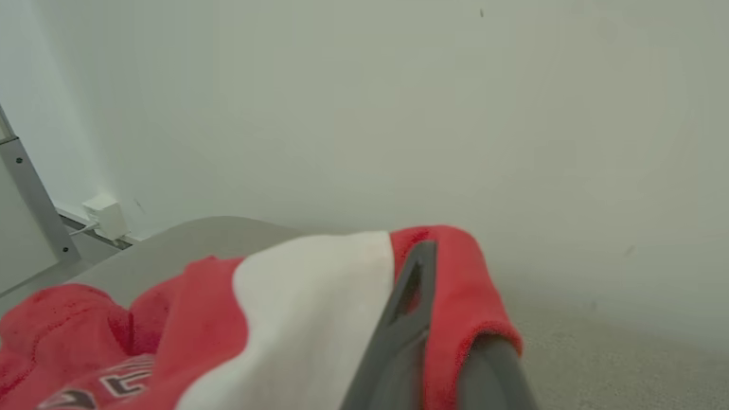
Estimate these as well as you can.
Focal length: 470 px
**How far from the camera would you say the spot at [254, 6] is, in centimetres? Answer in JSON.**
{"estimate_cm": 66.3}

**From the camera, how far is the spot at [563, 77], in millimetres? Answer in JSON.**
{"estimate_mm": 444}

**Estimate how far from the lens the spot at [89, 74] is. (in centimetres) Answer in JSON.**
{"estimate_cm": 98.0}

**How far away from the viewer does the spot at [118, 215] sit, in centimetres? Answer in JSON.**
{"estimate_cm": 115.3}

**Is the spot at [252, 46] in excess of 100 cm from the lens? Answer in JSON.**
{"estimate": false}

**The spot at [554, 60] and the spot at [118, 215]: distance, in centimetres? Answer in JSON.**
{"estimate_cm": 102.9}

